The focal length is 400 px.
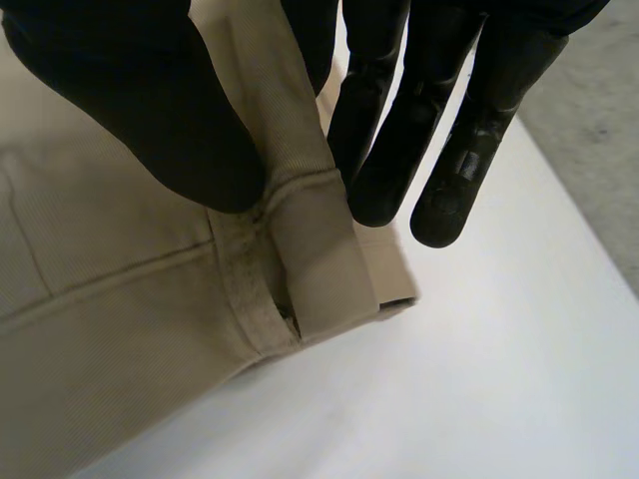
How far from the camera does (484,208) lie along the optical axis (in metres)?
0.46

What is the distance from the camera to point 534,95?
1.920ft

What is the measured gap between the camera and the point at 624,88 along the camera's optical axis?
0.51m

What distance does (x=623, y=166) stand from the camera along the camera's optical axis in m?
0.53

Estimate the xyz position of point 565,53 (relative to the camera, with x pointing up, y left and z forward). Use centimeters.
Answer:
(25.8, -35.1, 54.8)

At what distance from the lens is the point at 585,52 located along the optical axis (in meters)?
0.53

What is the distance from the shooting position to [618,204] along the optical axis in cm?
54.6

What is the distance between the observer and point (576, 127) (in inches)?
22.00

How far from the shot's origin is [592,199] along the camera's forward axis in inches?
22.28

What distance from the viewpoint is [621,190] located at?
0.54m

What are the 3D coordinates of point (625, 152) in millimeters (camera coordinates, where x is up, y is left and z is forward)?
(114, -419, 527)
